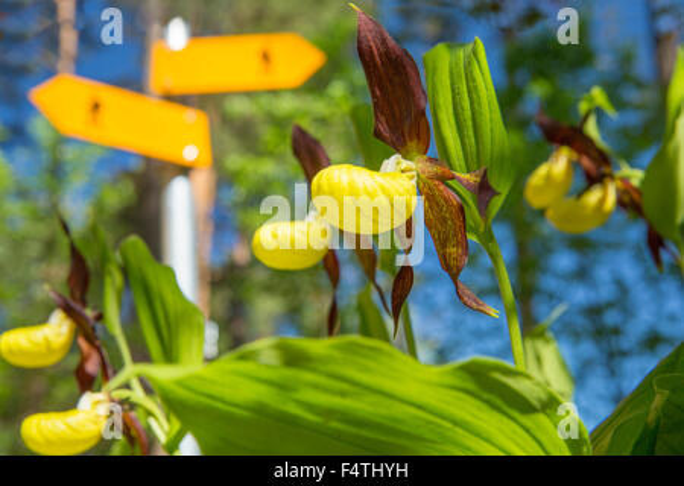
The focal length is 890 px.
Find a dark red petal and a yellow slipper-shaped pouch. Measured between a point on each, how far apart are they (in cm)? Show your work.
Dark red petal: at (394, 90), depth ≈ 29.1 cm
Yellow slipper-shaped pouch: at (364, 198), depth ≈ 27.2 cm
Difference in the image plane ≈ 3.7 cm
Depth difference = 29.1 - 27.2 = 1.9 cm
Distance = √(difference in the image plane² + depth difference²) = √(3.7² + 1.9²) = 4.2 cm
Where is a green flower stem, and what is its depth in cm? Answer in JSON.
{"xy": [505, 296], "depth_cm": 29.7}
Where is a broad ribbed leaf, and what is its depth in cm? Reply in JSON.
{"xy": [361, 404], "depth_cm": 24.6}
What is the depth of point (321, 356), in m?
0.238
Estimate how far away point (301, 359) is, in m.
0.238
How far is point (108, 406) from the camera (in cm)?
40.4
